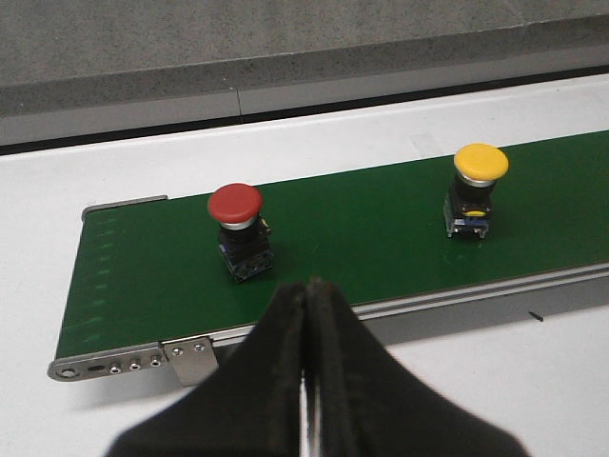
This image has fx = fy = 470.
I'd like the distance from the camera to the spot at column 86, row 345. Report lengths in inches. Roughly 13.3 inches from the viewpoint.
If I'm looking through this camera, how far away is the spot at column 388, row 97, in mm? The depth is 645 millimetres.
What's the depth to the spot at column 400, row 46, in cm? Somewhere near 58.2 centimetres.
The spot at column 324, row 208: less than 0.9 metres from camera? Yes.
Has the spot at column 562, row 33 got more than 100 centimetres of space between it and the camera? No.
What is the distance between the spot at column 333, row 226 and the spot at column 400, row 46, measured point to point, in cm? About 29.3 centimetres apart.
